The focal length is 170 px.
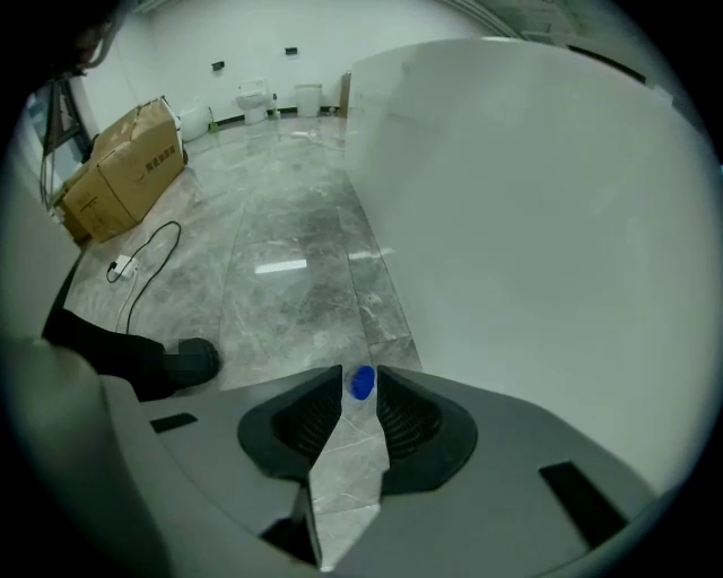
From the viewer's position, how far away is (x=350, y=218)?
66.3 cm

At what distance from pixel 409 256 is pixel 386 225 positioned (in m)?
0.151

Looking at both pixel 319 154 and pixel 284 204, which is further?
pixel 319 154

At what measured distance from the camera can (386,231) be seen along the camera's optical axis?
517 millimetres

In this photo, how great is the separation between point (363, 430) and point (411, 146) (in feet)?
2.125

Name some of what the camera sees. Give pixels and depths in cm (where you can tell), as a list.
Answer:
- grey marble floor (295, 261): 52.9 cm
- white bathtub (543, 203)

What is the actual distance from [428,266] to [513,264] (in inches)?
7.22

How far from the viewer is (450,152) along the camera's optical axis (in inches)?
8.44

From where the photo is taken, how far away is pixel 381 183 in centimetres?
48.4

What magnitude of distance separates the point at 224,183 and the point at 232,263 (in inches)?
25.99

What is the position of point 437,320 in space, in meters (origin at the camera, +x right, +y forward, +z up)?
(0.160, 0.339, -0.072)

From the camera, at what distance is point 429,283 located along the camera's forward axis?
13.85 inches

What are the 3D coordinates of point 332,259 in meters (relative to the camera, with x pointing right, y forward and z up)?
(-0.095, 0.552, 0.088)

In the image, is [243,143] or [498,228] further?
[243,143]

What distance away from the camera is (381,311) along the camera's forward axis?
485 millimetres

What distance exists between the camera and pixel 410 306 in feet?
1.457

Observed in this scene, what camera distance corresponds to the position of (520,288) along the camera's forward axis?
0.162 m

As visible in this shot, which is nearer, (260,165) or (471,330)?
(471,330)
